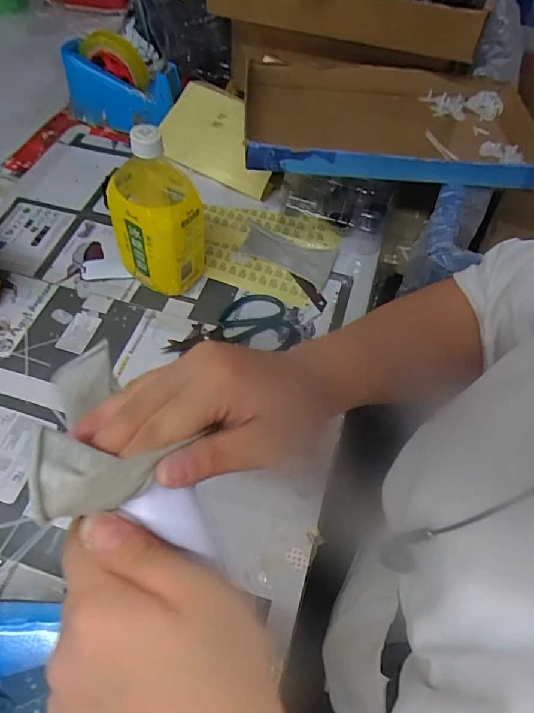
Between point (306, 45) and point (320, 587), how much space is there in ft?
2.310

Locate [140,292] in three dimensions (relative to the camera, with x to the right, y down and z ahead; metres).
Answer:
(-0.166, -0.084, 0.570)

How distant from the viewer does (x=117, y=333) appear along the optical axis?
1.783ft

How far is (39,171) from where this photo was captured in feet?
2.323

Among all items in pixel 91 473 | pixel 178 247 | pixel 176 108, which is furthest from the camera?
pixel 176 108

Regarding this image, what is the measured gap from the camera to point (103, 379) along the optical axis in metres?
0.245

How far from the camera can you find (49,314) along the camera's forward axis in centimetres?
55.8

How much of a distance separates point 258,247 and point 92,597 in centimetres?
52.0

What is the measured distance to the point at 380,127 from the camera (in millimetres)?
634

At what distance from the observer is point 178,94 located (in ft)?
2.312

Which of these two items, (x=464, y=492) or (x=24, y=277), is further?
(x=24, y=277)

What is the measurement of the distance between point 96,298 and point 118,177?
0.159 meters

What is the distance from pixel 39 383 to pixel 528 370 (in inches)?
19.44

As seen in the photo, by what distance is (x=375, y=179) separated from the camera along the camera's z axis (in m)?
0.534

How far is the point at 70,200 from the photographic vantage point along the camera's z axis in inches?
26.28

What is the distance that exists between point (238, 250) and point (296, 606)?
44.2cm

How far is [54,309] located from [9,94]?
555 mm

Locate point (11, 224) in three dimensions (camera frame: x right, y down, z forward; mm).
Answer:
(-383, -198, 647)

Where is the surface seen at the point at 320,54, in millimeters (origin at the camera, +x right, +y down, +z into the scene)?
(80, -452, 648)

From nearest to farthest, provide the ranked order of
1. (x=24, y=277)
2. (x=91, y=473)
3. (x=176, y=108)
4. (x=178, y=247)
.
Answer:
1. (x=91, y=473)
2. (x=178, y=247)
3. (x=24, y=277)
4. (x=176, y=108)

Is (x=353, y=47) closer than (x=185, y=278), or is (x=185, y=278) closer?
(x=185, y=278)

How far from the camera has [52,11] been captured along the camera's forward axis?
1.027 metres

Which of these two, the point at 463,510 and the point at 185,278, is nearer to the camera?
the point at 463,510
